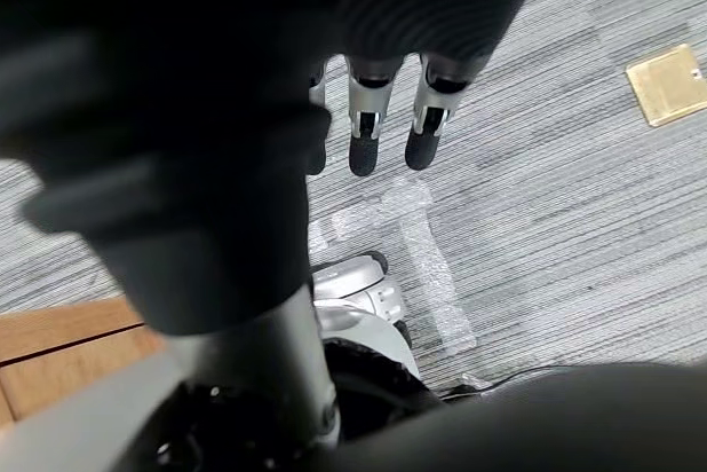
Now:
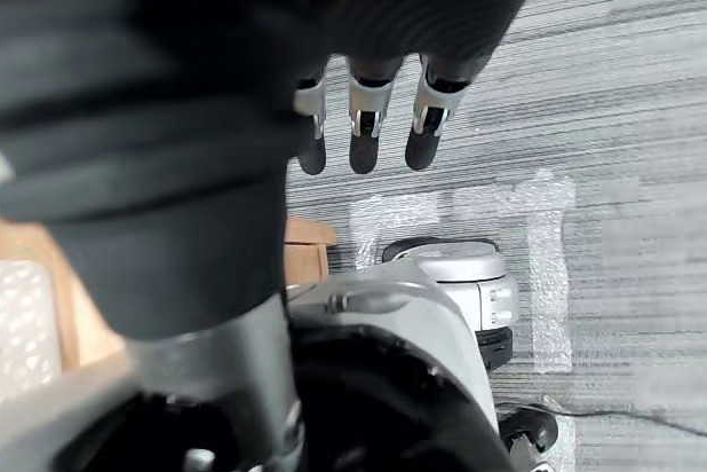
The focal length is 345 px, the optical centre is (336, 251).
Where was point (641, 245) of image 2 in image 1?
[494, 220]
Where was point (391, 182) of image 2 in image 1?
hidden
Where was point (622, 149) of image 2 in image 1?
[454, 144]
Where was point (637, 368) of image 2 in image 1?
[527, 324]
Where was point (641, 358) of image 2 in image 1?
[527, 314]
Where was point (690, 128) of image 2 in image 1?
[501, 113]
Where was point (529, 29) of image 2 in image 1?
hidden
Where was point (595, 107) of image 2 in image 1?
hidden
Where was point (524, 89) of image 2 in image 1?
hidden
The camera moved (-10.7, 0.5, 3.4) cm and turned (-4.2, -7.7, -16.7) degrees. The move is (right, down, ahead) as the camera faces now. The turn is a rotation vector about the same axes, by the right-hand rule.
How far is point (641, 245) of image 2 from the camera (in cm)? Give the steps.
In image 1: (494, 220)
Lens distortion: small
Corrected for the turn = (494, 220) rotated by (4.2, 7.7, 16.7) degrees = (561, 249)
Disparity in x = 561 − 641 = -80 px
Pixels from centre = 561 − 336 = 225 px
Depth = (focal length × move right − pixels from centre × move ahead) / disparity = (345 × (-10.7) − 225 × 3.4) / (-80) = (-3691.5 − 765) / (-80) = -4456.5 / (-80) = 55.7 cm
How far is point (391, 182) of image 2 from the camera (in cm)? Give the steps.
In image 1: hidden, so can't triangulate
Depth ≈ 65.6 cm
